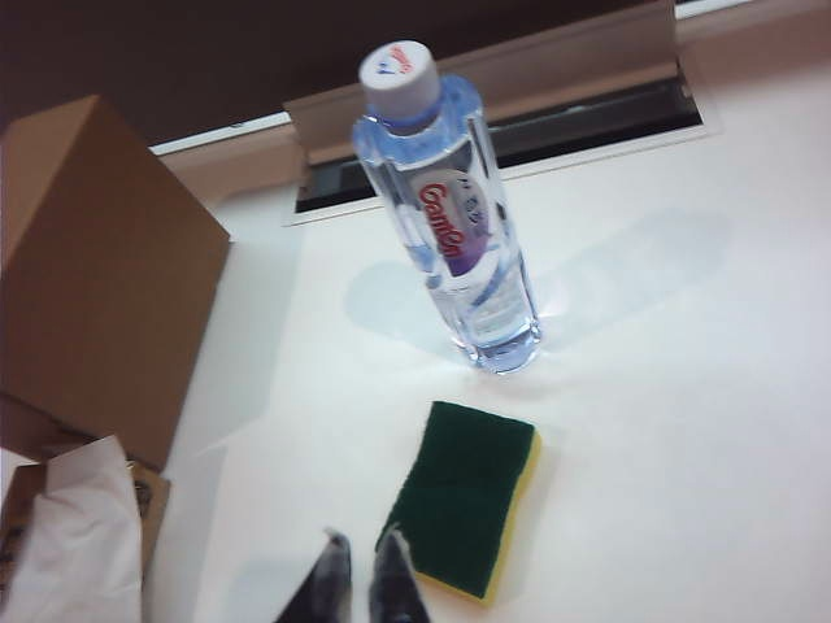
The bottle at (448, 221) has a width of 6 centimetres.
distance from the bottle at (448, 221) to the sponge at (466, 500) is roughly 17 centimetres
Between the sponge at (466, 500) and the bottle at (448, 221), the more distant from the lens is the sponge.
